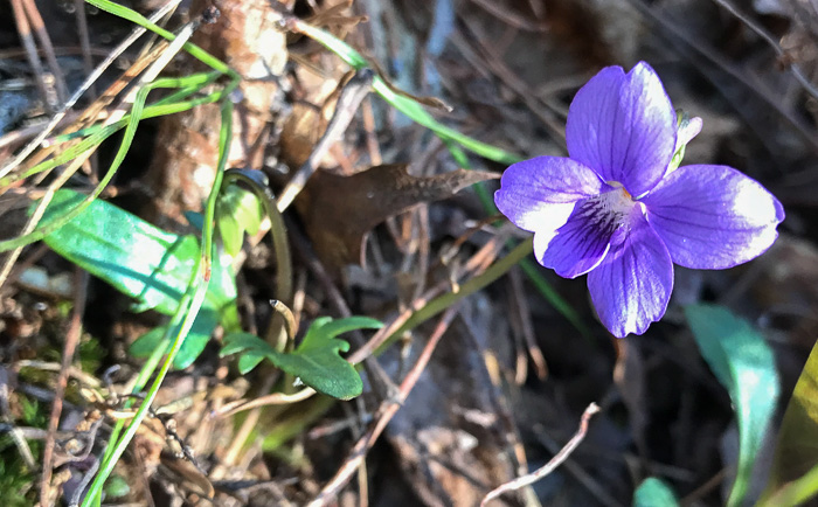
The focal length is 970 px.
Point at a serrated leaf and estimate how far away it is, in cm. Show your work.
Pixel: (309, 355)
Opposite edges: (221, 351), (381, 326)
Apparent span = √((381 - 221)² + (351 - 326)²) = 162 px
Real span ≈ 1.8 cm
Distance from the camera = focal length × real span / apparent span = 970 × 1.8 / 162 = 10.8 cm
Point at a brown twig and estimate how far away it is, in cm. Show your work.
Pixel: (330, 133)
Opposite edges: (279, 210), (371, 70)
Apparent span = √((371 - 279)² + (210 - 70)²) = 168 px
Real span ≈ 2.0 cm
Distance from the camera = focal length × real span / apparent span = 970 × 2.0 / 168 = 11.5 cm
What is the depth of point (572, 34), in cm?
17.0
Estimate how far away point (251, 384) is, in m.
0.12
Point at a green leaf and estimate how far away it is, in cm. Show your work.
Pixel: (144, 266)
Opposite edges: (50, 203), (235, 330)
Apparent span = √((235 - 50)² + (330 - 203)²) = 224 px
Real span ≈ 2.5 cm
Distance from the camera = focal length × real span / apparent span = 970 × 2.5 / 224 = 10.8 cm
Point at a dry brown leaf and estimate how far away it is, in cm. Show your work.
Pixel: (368, 206)
Opposite edges: (307, 227), (497, 173)
Apparent span = √((497 - 307)² + (227 - 173)²) = 198 px
Real span ≈ 2.5 cm
Distance from the camera = focal length × real span / apparent span = 970 × 2.5 / 198 = 12.2 cm
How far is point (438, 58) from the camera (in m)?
0.16
